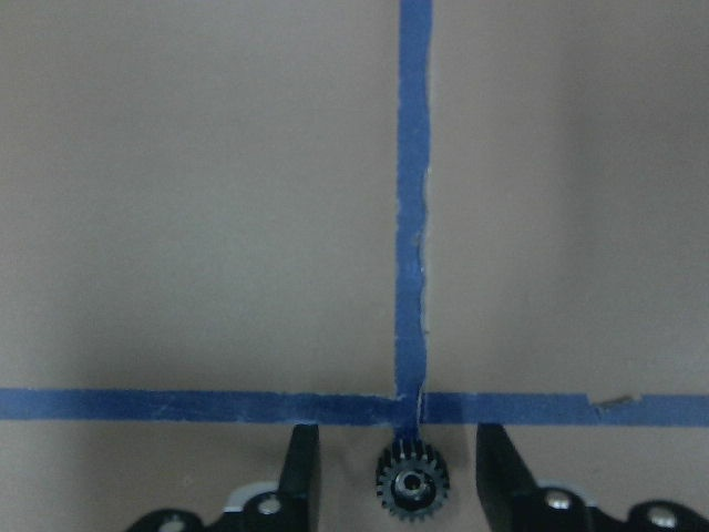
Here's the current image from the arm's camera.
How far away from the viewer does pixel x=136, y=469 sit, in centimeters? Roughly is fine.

17 centimeters

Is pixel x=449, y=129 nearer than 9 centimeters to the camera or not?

no

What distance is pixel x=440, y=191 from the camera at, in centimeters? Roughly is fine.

16 centimeters

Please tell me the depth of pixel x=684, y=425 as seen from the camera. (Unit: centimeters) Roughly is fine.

16 centimeters

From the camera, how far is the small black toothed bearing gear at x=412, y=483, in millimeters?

155 millimeters

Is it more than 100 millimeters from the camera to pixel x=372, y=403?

yes

